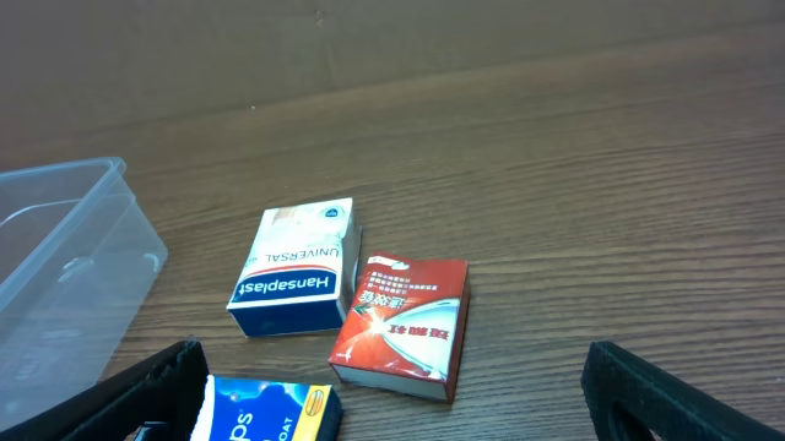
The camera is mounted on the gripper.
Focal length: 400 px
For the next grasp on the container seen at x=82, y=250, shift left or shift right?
left

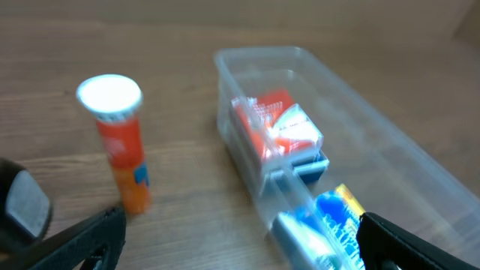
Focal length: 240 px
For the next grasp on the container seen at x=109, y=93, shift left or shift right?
left

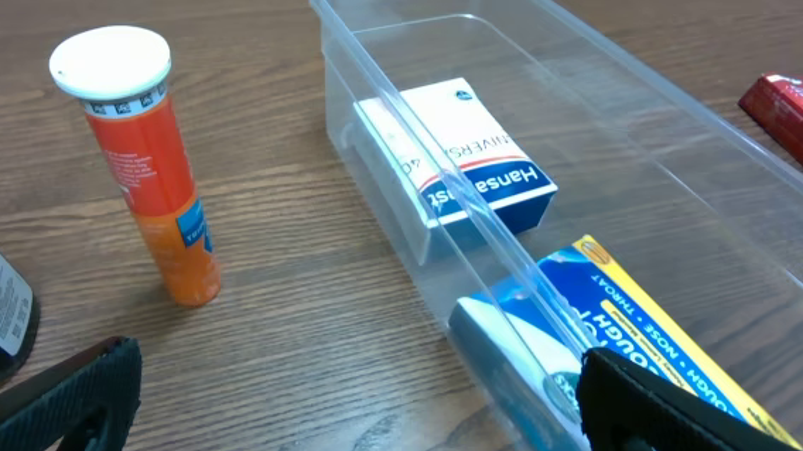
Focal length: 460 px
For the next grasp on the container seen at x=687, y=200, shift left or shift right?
right

